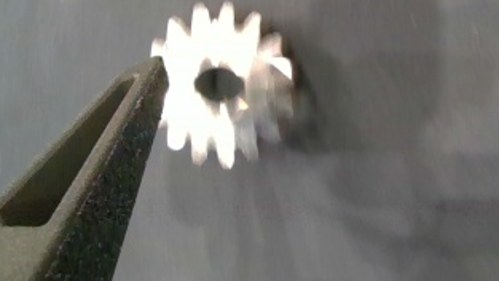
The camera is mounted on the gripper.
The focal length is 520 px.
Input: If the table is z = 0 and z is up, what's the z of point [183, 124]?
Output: Approximately 2.4 centimetres.
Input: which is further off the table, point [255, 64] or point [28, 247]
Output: Point [28, 247].
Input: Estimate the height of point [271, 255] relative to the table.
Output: Approximately 0.0 centimetres.
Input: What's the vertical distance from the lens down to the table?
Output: Approximately 16.9 centimetres.
